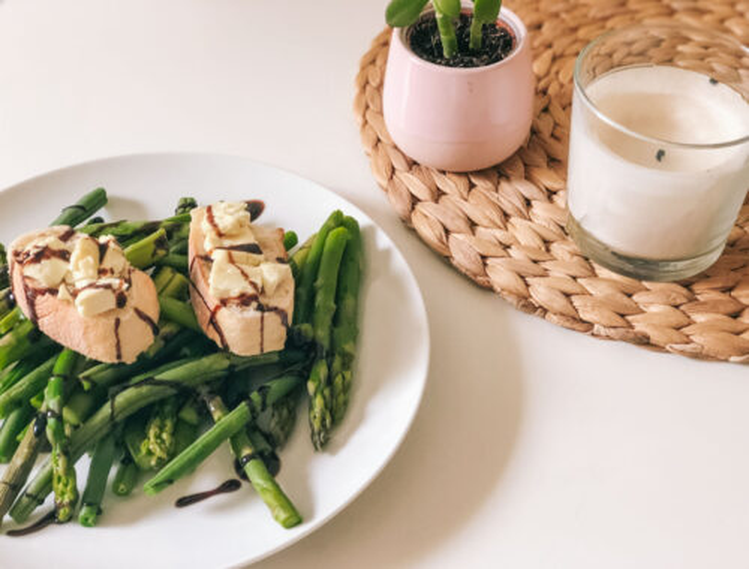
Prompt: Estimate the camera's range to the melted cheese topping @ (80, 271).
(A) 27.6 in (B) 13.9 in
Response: (A)

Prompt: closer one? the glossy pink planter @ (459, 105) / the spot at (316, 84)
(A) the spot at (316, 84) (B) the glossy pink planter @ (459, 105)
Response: (B)

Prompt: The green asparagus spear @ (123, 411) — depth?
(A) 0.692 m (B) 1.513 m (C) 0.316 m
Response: (A)

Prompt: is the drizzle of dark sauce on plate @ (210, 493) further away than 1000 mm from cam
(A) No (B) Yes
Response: (A)

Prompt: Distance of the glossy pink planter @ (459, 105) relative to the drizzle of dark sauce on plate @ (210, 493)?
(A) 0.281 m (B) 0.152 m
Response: (A)

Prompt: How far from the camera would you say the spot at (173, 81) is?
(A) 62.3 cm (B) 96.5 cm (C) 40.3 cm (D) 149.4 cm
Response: (B)

